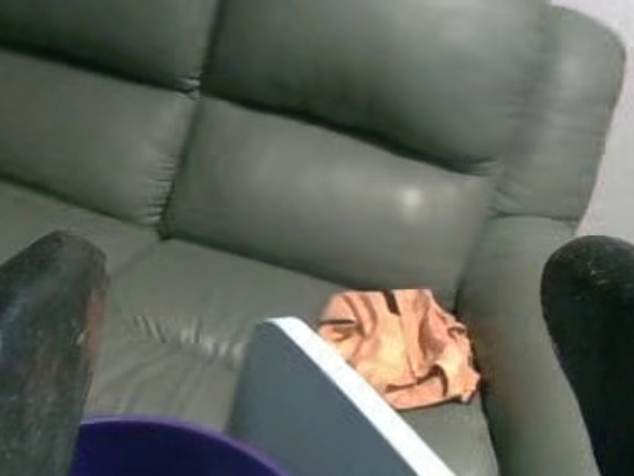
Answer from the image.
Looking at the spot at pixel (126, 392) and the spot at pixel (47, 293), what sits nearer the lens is the spot at pixel (47, 293).
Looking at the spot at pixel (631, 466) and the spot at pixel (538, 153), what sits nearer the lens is the spot at pixel (631, 466).
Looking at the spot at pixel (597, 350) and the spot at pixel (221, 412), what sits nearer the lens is the spot at pixel (597, 350).
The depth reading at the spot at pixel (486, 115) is 107.4 cm.
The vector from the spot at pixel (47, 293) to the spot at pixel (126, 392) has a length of 71.7 cm.
